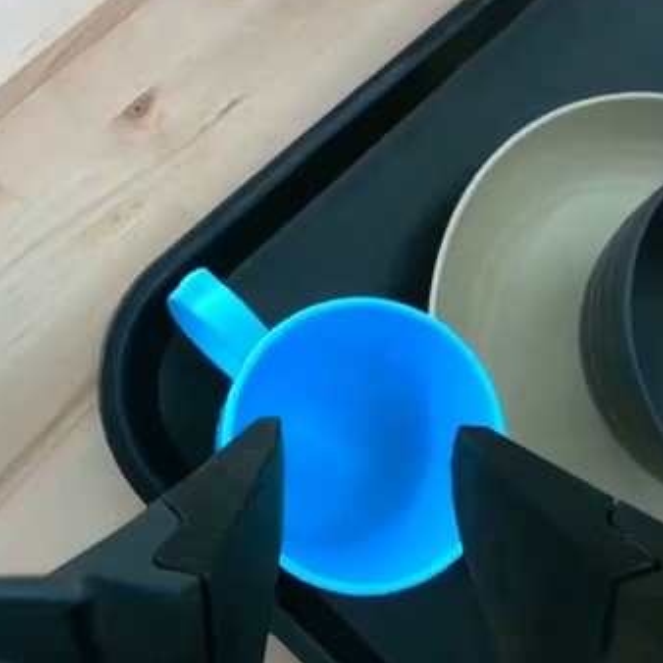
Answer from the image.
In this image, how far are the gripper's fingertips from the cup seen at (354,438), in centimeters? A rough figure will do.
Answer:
17 cm
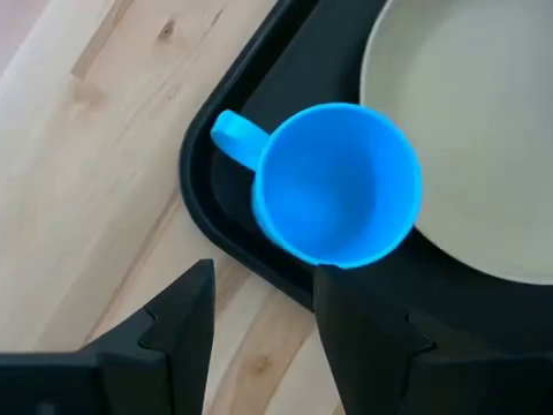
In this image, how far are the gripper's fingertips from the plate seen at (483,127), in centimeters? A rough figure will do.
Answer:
28 cm
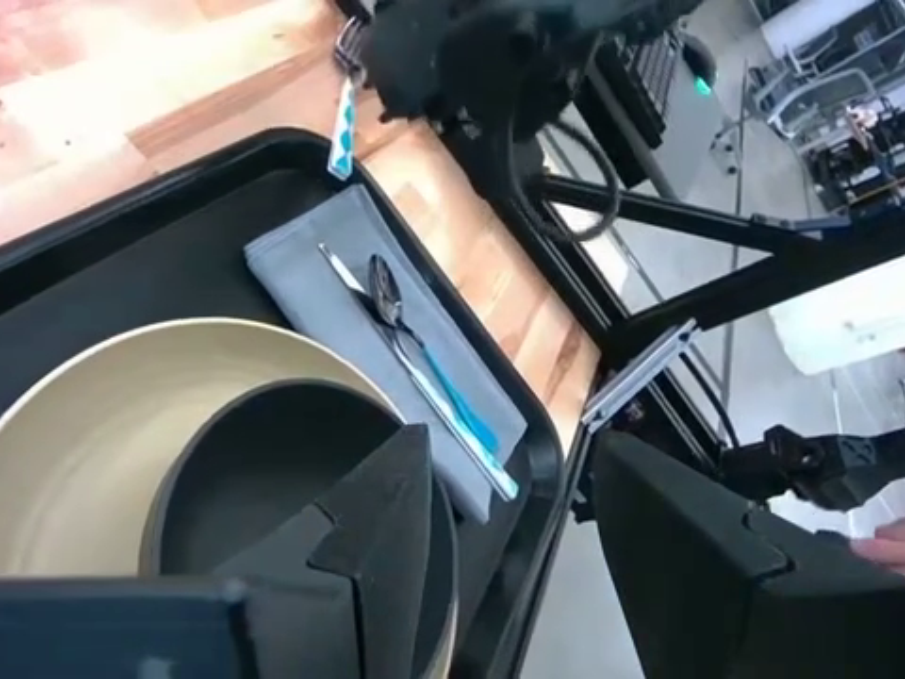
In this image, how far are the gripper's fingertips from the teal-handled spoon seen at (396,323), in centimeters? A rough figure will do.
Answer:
35 cm
